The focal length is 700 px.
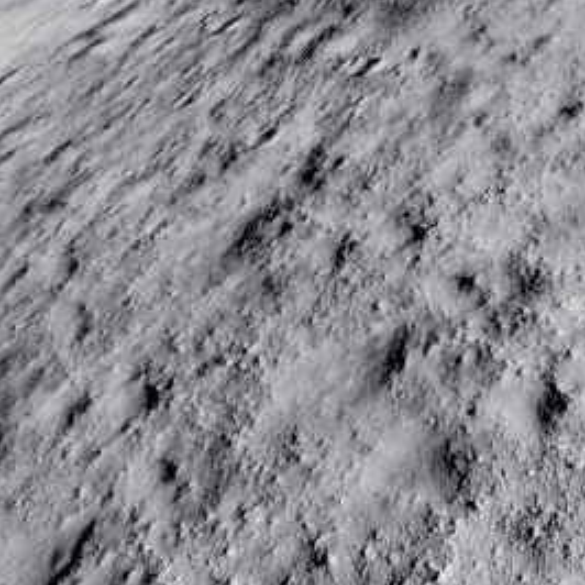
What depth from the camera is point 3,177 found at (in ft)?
53.0

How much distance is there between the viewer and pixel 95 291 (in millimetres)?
11282

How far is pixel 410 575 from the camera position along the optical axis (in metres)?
5.66

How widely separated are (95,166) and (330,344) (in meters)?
8.35

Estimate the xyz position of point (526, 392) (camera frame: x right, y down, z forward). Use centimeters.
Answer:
(237, 102, 687)

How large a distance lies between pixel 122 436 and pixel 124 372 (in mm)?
1198

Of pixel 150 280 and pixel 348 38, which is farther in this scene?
pixel 348 38

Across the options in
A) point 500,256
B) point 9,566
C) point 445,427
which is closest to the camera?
point 445,427

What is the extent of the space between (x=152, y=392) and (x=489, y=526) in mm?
4704

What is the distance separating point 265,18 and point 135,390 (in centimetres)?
1221

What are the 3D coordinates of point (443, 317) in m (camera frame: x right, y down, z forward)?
(1.78, 0.33, 8.19)

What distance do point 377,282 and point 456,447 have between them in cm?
304

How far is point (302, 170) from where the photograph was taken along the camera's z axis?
1214 centimetres

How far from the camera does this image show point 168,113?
15.9 metres

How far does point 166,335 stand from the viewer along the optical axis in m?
9.76

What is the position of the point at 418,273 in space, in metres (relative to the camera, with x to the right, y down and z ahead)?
(1.62, -0.18, 9.00)

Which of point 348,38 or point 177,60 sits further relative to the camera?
point 177,60

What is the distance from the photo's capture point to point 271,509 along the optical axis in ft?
22.2

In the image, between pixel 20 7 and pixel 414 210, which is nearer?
pixel 414 210

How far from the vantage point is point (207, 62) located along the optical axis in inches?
687

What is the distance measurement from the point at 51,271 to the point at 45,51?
501 inches

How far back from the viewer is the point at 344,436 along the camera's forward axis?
7.21 metres

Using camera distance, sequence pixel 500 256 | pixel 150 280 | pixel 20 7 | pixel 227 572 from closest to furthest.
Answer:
pixel 227 572, pixel 500 256, pixel 150 280, pixel 20 7
